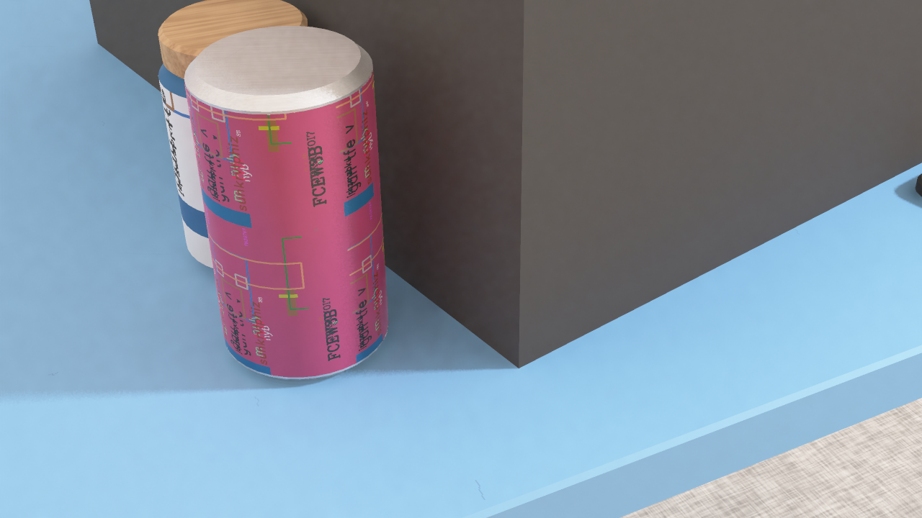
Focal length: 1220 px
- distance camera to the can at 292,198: 42.2cm
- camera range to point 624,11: 42.3cm
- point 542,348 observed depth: 48.0cm
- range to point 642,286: 50.3cm
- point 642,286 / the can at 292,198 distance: 15.9cm
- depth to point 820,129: 53.5cm
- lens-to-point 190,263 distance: 54.1cm
